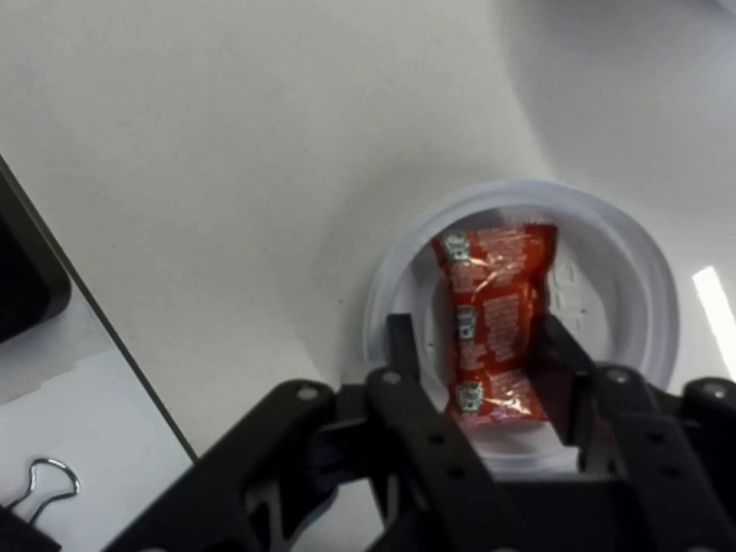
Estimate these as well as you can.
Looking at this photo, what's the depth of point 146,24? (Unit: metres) The depth is 0.159 metres.
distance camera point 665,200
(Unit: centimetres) The camera is 18.6 centimetres from point 665,200.
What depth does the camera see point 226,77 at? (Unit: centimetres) Looks like 16.4 centimetres.
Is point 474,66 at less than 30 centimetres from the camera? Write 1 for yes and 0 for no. 1
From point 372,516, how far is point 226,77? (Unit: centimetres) Roughly 14.7 centimetres.
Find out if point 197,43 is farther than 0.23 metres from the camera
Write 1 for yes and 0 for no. 0
